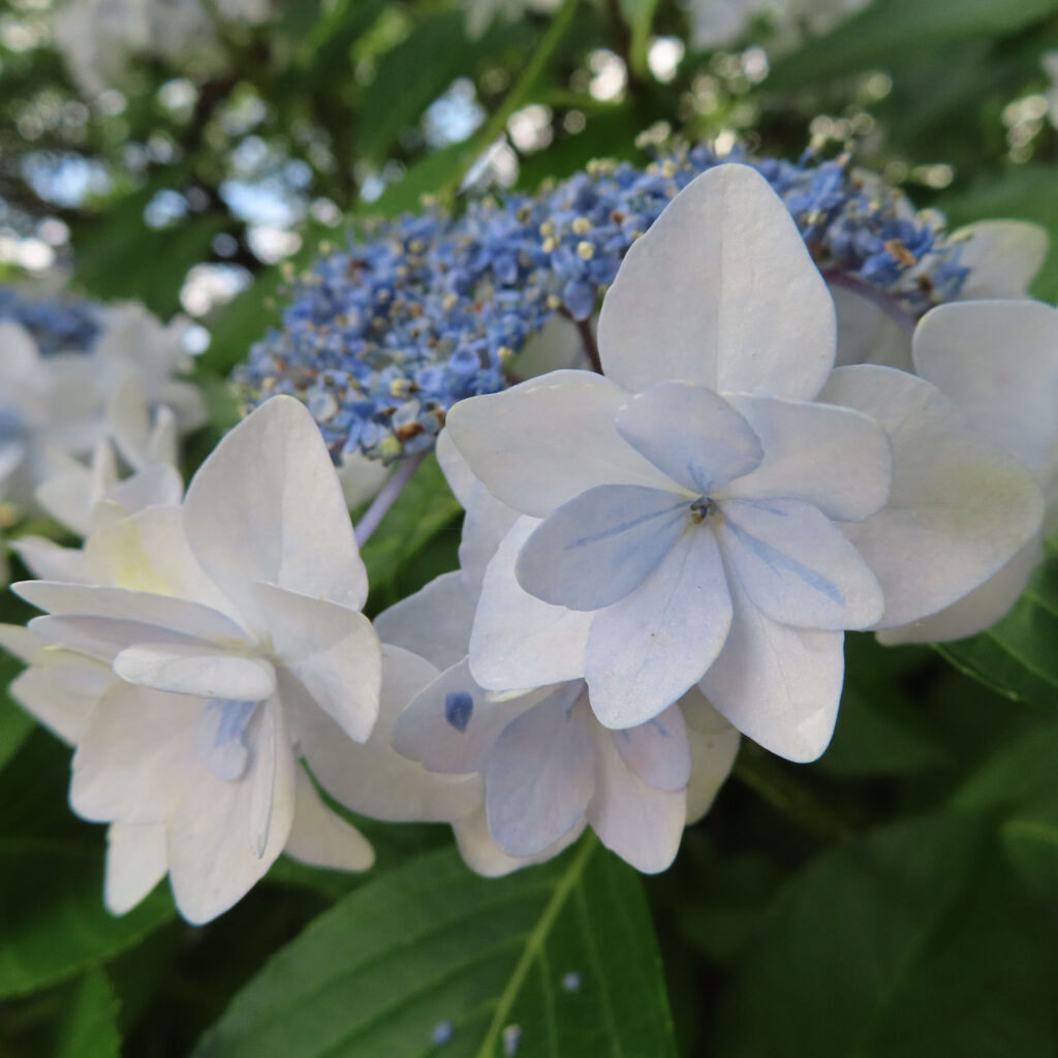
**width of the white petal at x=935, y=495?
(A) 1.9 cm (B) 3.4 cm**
(A)

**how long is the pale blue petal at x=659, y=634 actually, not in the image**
1.7 cm

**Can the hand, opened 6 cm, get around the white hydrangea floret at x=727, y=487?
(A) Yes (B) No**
(A)

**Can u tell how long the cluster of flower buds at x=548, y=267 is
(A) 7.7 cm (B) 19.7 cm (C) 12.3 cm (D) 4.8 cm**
(A)

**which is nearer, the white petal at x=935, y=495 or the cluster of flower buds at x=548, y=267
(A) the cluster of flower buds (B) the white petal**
(B)

